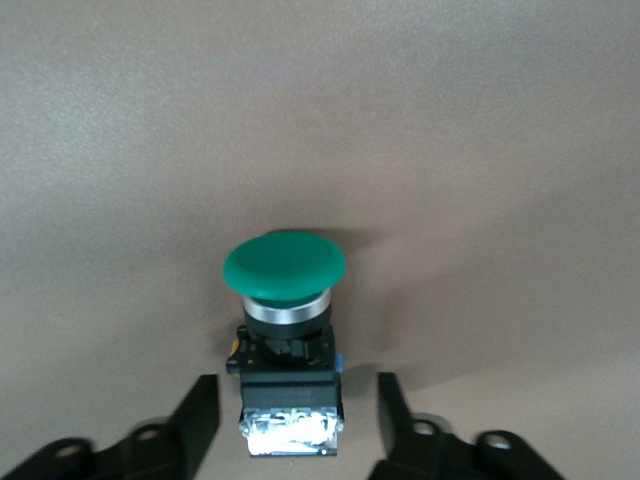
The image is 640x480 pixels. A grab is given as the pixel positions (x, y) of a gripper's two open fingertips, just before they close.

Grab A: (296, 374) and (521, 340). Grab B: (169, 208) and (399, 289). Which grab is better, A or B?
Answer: B

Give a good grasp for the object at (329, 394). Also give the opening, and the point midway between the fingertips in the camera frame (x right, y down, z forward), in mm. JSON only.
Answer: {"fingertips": [[205, 334], [371, 331]], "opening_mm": 61, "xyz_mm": [-13, 33, 143]}

